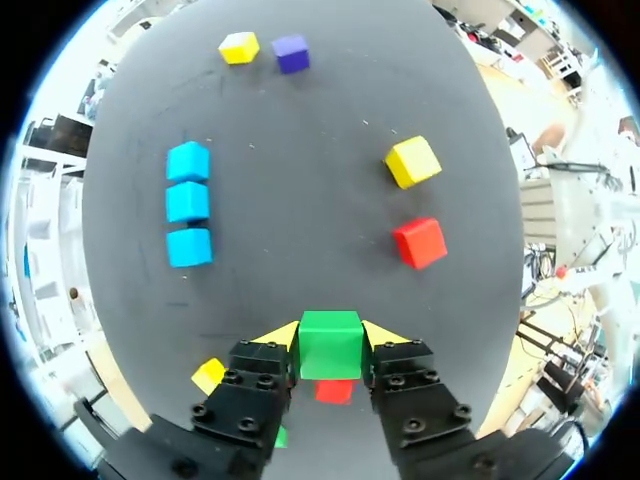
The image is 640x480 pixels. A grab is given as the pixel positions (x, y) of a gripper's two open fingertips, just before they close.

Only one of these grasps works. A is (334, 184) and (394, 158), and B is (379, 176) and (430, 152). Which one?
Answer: B

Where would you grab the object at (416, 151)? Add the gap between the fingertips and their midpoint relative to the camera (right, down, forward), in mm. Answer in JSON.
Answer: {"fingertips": [[389, 206], [420, 131]], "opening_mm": 82, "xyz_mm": [67, -68, 165]}

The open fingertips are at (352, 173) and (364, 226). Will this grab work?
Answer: No

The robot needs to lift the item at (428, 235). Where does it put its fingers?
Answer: [[406, 207], [426, 270]]

